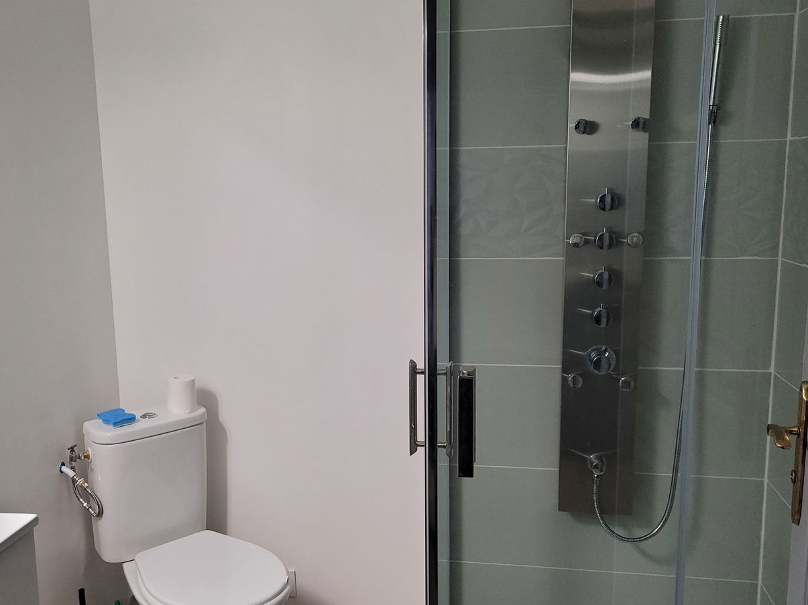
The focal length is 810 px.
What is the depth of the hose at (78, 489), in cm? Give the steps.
Edges: (61, 462), (101, 516)
True size ~ 18.0 cm
Size in pixels = sqrt((101 - 61)**2 + (516 - 462)**2) = 67 px
Depth = focal length * true size / size in pixels = 810 * 18.0 / 67 = 217.6 cm
